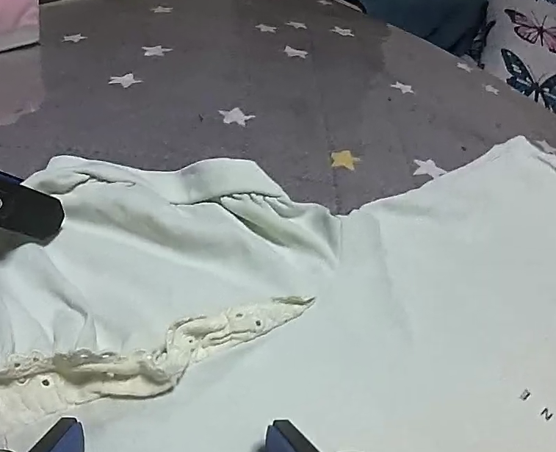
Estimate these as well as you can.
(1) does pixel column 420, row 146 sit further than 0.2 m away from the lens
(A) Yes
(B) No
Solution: A
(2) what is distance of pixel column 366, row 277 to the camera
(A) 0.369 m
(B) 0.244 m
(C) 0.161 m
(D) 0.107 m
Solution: B
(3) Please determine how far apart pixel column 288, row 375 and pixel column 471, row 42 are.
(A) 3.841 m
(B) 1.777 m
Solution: B
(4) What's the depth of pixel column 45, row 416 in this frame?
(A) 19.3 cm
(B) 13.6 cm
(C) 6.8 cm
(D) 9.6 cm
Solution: B
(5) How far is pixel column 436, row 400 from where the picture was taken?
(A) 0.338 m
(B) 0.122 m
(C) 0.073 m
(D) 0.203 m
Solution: D
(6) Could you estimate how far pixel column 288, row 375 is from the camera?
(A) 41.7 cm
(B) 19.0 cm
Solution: B
